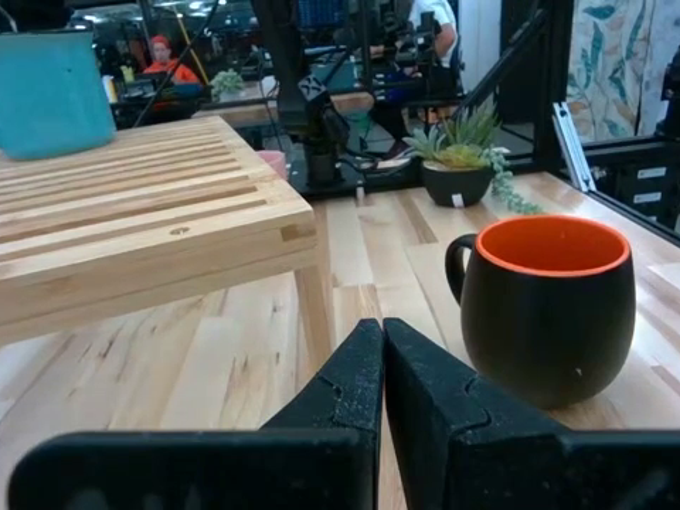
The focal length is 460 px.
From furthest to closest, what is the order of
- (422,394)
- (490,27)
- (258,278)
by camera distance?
(490,27) > (258,278) > (422,394)

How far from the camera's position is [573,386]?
0.896 ft

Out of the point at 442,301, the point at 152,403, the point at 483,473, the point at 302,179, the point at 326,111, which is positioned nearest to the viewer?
the point at 483,473

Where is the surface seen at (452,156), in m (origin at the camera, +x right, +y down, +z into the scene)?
(0.158, -0.138, 0.646)

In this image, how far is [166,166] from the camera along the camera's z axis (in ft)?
1.064

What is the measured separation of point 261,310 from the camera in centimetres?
46.9

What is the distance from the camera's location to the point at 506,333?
276 millimetres

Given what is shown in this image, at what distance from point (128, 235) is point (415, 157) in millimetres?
623

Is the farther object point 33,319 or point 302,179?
point 302,179

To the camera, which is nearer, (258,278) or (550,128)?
(258,278)

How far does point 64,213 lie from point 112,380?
0.648 ft

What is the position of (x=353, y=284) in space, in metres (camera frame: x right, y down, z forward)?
(0.014, 0.031, 0.498)

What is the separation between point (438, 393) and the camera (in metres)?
0.068

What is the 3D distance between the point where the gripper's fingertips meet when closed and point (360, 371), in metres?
0.034

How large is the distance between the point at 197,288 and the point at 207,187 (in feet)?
0.260

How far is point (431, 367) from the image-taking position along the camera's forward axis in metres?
0.077

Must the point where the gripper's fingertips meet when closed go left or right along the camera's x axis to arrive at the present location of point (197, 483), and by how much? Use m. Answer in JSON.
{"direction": "left", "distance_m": 0.021}

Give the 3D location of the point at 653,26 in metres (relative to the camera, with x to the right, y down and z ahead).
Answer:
(2.264, -1.652, 3.298)

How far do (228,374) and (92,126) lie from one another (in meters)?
0.259

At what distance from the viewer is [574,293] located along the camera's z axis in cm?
24.9

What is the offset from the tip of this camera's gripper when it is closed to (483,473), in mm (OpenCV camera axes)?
(6, 4, -59)

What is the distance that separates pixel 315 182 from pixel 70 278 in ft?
1.961

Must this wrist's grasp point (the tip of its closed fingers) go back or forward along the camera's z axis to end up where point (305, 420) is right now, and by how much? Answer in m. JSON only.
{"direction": "back", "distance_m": 0.049}

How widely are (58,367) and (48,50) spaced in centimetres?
27.6

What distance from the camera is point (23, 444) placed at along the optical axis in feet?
1.086

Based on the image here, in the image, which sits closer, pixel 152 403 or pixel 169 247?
pixel 169 247

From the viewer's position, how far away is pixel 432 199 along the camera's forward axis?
2.303 ft
